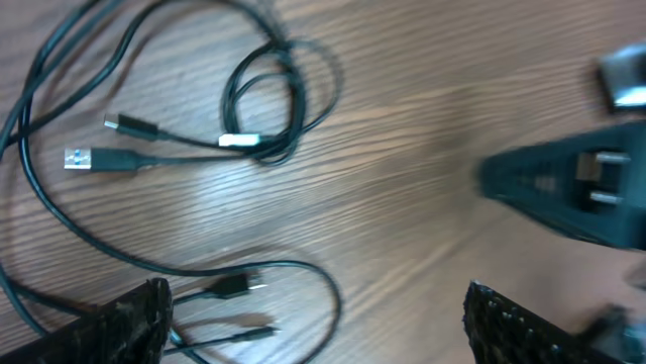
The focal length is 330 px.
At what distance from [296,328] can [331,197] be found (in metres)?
0.12

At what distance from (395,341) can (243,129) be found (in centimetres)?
25.7

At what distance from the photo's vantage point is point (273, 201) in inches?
11.18

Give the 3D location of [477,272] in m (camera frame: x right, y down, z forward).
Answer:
(0.179, 0.104, 0.379)

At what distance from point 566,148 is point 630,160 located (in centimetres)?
2.7

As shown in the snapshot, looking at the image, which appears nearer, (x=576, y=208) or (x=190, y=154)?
(x=576, y=208)

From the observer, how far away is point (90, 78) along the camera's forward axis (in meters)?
0.23

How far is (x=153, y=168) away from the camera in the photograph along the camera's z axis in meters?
0.25

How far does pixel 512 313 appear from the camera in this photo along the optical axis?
0.242 ft

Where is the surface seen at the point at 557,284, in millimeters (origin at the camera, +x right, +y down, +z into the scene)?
(314, 137, 436)

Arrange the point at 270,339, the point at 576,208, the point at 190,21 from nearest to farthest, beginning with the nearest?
the point at 576,208, the point at 190,21, the point at 270,339

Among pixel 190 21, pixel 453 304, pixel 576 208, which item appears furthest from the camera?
pixel 453 304

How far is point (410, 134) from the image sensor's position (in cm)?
33.9

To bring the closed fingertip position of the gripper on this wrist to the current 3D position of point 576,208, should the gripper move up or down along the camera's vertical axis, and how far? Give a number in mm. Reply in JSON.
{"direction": "up", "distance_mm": 19}

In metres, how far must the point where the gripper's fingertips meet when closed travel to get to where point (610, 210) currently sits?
0.17

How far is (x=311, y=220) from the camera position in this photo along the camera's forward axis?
29.8 centimetres

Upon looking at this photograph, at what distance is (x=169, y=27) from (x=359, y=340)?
0.32m

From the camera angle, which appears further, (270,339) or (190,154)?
(270,339)

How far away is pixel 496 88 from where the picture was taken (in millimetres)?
386

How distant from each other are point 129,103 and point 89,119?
0.03 meters

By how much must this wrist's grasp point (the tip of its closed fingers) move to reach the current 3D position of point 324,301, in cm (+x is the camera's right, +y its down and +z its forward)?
(0.1, 7.7, 20.9)

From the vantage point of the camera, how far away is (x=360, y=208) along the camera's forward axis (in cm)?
31.8

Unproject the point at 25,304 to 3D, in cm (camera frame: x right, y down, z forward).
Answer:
(-20.1, 8.2, 22.0)

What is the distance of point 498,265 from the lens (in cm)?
39.2

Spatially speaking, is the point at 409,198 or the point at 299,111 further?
the point at 409,198

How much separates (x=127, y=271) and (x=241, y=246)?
0.09 m

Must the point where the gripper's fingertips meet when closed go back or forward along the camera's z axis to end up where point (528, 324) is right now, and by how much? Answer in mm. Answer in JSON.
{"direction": "back", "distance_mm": 27}
